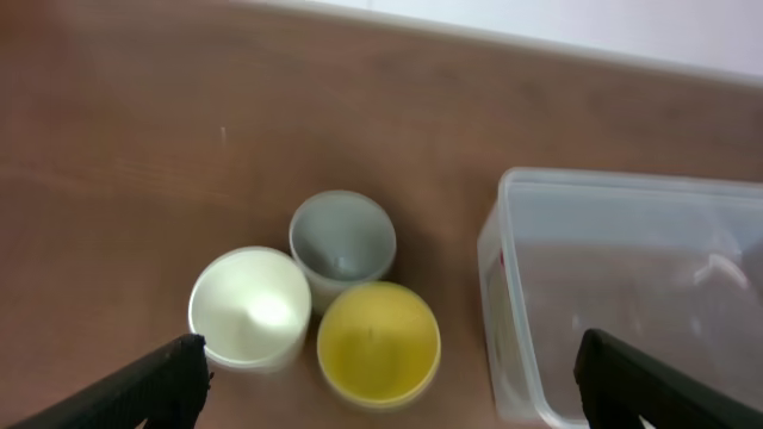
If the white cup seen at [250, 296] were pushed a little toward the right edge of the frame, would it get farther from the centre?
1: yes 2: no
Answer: 2: no
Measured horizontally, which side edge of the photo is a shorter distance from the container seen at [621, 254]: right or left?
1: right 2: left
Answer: 1: right
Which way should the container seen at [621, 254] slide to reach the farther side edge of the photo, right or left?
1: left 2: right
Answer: 1: left
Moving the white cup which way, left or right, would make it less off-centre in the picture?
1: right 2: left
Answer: 1: right
